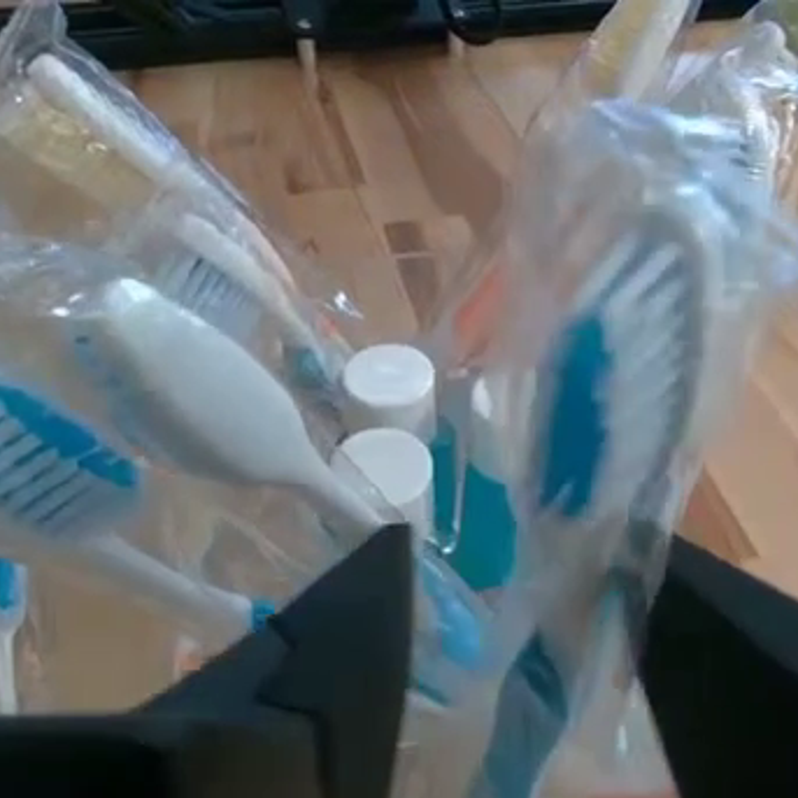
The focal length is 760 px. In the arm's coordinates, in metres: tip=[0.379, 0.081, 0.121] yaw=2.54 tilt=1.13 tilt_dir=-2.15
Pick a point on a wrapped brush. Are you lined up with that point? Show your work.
Wrapped brush: at (594, 443)
Spot straight below the gripper: (529, 545)
Offset right in the image ≈ 0.006 m
Offset up in the image ≈ -0.004 m
Image right, in the arm's axes = (cos(yaw), sin(yaw)) = (cos(2.54), sin(2.54)) = (-0.824, 0.566)
Image up, in the arm's axes = (-sin(yaw), cos(yaw)) = (-0.566, -0.824)
Move = offset right × image right + offset up × image up = 0.006 × (-0.824, 0.566) + (-0.004) × (-0.566, -0.824) = (-0.003, 0.007) m
Target = tip + move = (0.379, 0.081) + (-0.003, 0.007) = (0.376, 0.088) m
Distance to move = √((-0.003)² + 0.007²) = 0.008 m
Lined up (within 0.02 m)? 0.008 < 0.02, so yes
